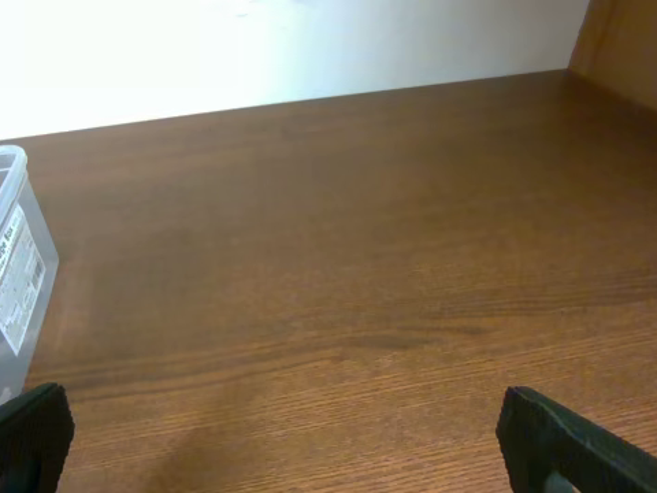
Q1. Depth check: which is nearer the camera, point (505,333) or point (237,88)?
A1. Point (505,333).

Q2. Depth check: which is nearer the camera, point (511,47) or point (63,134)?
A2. Point (63,134).

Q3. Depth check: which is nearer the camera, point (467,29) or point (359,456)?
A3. Point (359,456).

